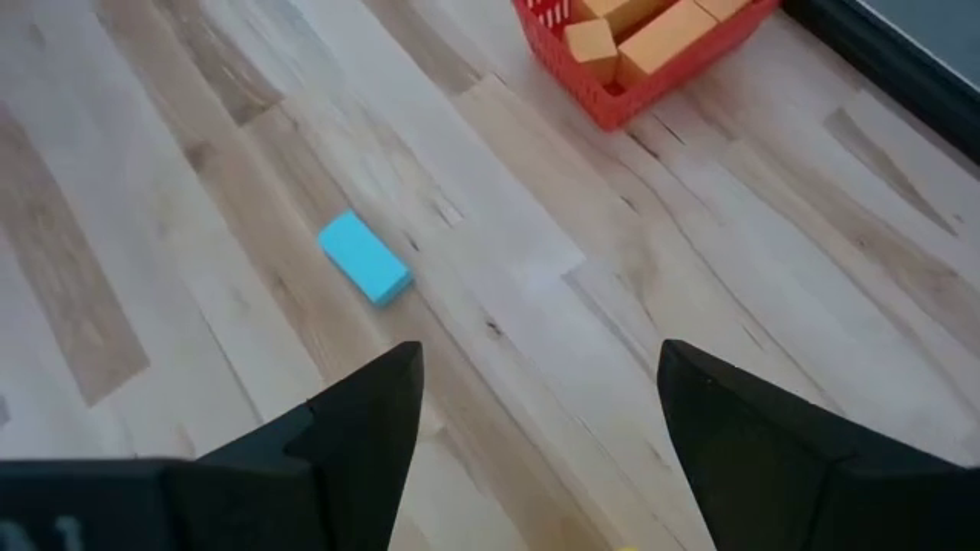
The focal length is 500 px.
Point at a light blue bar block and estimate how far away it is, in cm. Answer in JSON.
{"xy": [352, 245], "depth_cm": 31.3}
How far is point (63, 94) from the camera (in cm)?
38.7
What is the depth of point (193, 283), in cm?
33.2
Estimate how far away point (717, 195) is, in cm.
31.9
